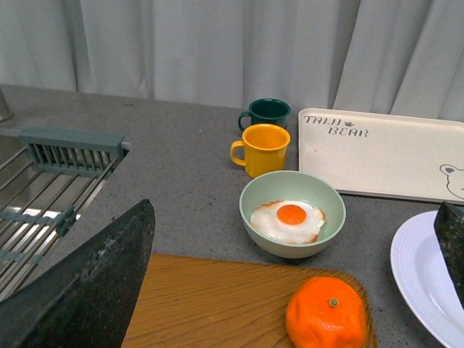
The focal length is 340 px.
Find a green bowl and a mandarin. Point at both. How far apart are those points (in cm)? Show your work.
Green bowl: at (292, 252), depth ≈ 38.0 cm
Mandarin: at (326, 314), depth ≈ 29.4 cm
Offset across the image ≈ 3.7 cm
Depth offset = 38.0 - 29.4 = 8.6 cm
Straight-line distance = √(offset across the image² + depth offset²) = √(3.7² + 8.6²) = 9.4 cm
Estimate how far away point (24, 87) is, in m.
0.809
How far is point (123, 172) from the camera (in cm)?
55.3
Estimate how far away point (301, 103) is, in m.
0.749
